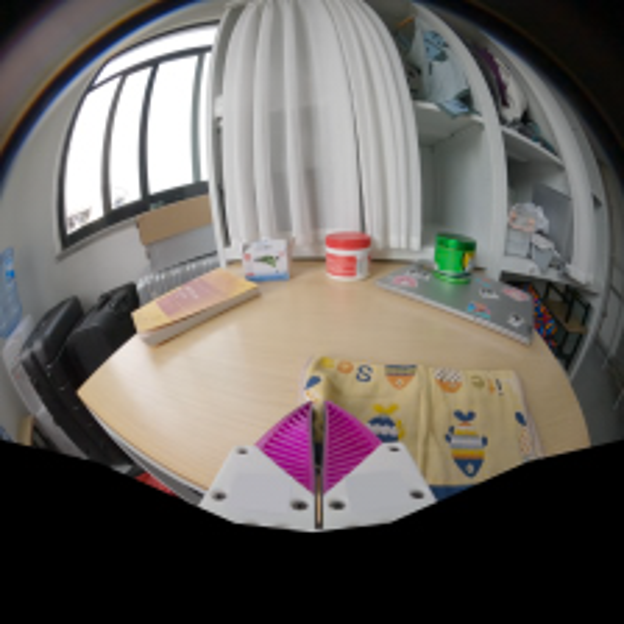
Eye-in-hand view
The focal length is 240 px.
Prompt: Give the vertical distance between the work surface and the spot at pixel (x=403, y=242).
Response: 6.7 centimeters

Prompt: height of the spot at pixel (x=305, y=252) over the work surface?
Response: 3.2 centimeters

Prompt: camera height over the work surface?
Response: 19.2 centimeters

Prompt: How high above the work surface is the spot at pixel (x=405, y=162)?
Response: 25.8 centimeters

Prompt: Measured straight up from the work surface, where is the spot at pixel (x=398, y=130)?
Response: 33.7 centimeters

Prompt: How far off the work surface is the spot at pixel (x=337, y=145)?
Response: 30.5 centimeters

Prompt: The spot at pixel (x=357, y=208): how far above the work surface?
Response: 14.2 centimeters

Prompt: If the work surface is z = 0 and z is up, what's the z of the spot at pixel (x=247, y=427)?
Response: 0.0 centimeters

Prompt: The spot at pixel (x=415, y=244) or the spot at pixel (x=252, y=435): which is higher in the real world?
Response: the spot at pixel (x=415, y=244)

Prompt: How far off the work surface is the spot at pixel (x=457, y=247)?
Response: 8.9 centimeters

